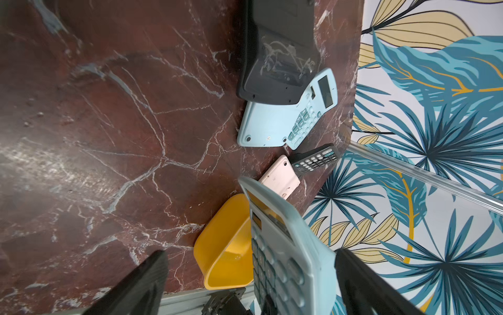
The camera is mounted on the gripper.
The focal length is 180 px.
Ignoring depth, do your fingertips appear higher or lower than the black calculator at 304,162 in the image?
lower

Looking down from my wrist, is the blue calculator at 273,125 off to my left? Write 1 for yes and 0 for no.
0

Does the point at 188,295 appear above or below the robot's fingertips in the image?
below

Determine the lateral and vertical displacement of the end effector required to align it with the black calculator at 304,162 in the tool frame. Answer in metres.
0.134 metres to the right, then 0.121 metres down

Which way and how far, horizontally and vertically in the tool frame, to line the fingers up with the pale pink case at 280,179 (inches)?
2.7 inches to the right, then 5.7 inches down

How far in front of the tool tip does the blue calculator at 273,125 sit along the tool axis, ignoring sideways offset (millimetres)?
230 millimetres

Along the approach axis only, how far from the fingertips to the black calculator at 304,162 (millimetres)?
323 millimetres

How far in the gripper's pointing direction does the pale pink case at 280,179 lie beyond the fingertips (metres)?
0.284 metres

